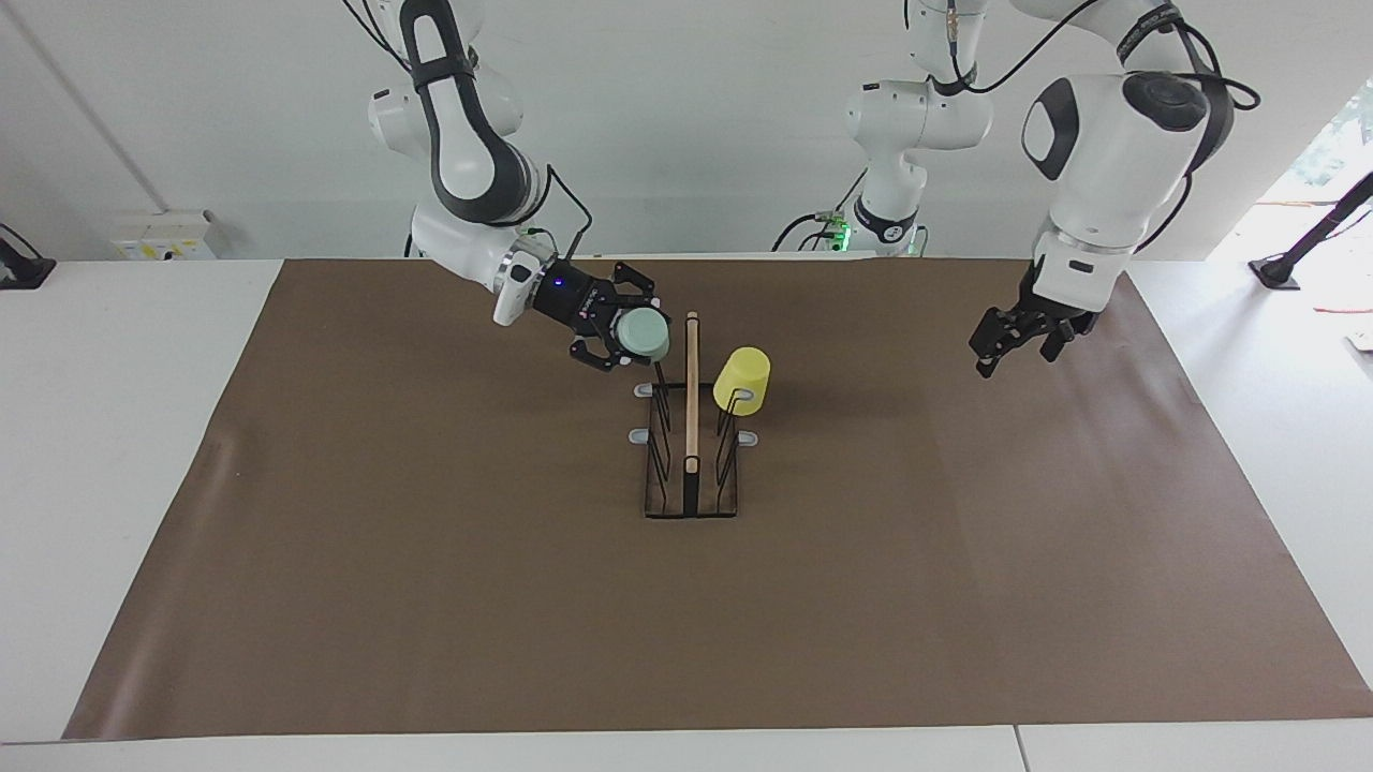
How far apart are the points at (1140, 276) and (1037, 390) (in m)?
0.393
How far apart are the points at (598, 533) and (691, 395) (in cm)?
24.7
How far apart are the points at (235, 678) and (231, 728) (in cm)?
5.8
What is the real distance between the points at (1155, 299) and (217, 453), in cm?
160.3
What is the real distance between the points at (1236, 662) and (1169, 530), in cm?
17.9
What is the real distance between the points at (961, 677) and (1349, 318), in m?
2.254
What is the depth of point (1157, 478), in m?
0.993
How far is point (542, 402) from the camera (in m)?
1.051
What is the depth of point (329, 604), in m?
0.862
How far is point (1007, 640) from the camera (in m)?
0.848
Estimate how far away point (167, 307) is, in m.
1.146
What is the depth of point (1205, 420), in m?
1.061
